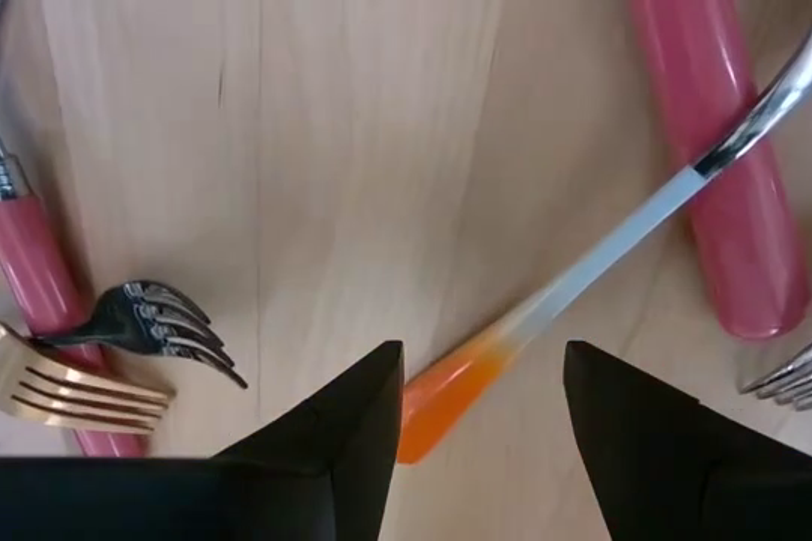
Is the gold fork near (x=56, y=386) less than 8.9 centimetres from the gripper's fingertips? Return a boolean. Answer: False
